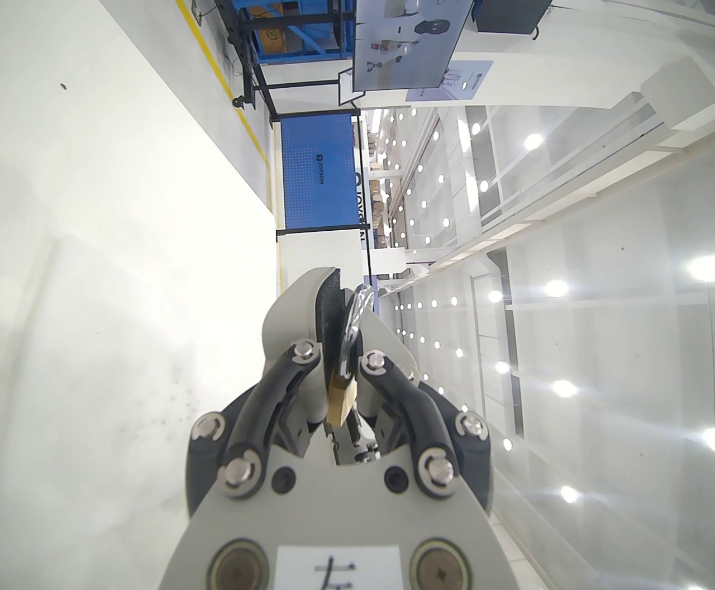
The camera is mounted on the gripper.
The distance between the lens and the surface at x=66, y=444 is 0.16 metres.
The surface at x=437, y=77 lies at roughly 2.22 metres from the camera.
Between the surface at x=437, y=77 and the surface at x=407, y=193, the distance is 4.11 metres.
In this image, the depth of the surface at x=604, y=285 is roughly 3.05 metres.
